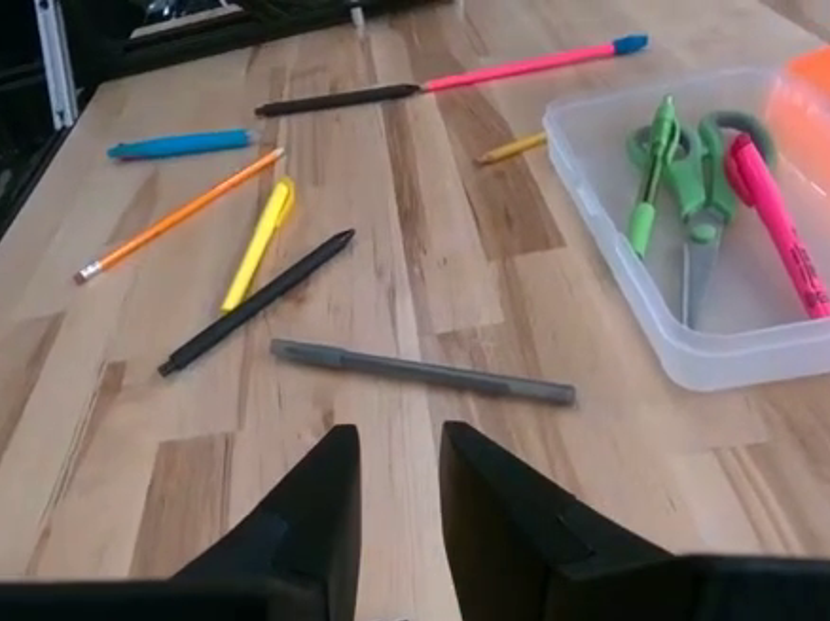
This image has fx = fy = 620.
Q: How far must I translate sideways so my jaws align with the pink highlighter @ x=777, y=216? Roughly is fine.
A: My estimate is 20 centimetres to the right.
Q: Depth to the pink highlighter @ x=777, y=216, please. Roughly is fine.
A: That's 29 centimetres.
